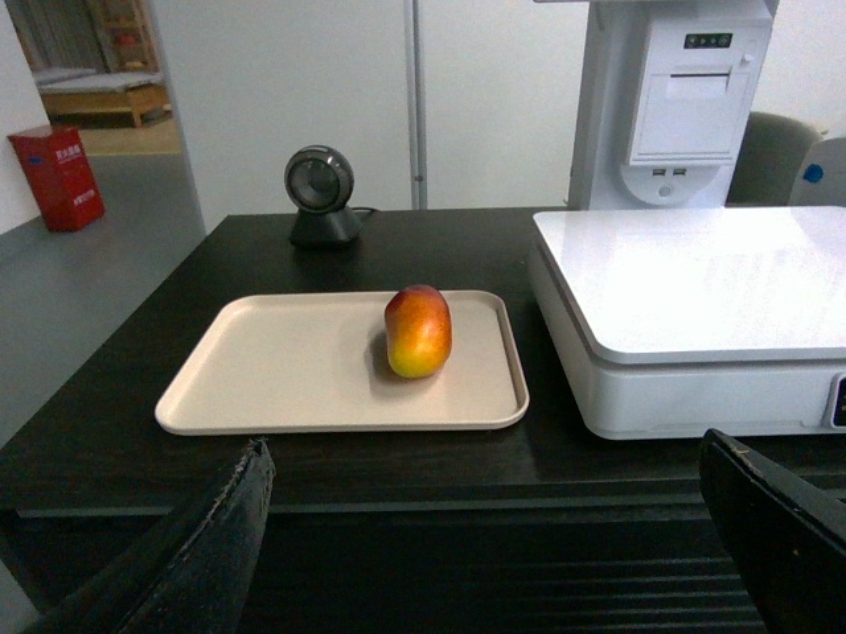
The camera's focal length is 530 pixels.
The width of the dark red mango is 0.06 m.
The 3D distance between the beige tray and the round black scanner comes to 0.33 m.
Comparing how far the beige tray and the round black scanner are from the camera, the nearer is the beige tray.
